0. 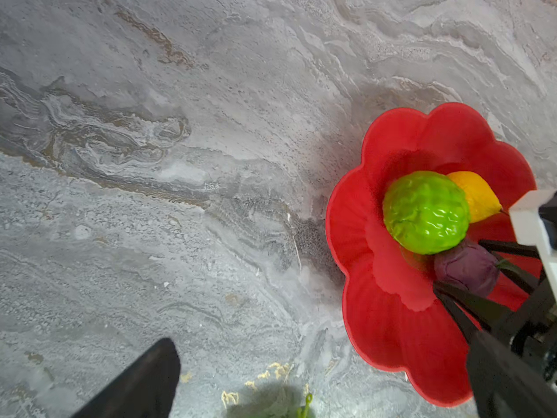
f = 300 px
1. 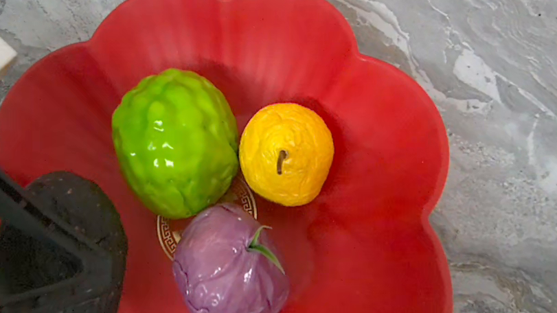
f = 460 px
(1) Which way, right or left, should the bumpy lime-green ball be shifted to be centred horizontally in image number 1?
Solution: Right
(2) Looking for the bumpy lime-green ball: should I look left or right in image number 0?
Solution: Right
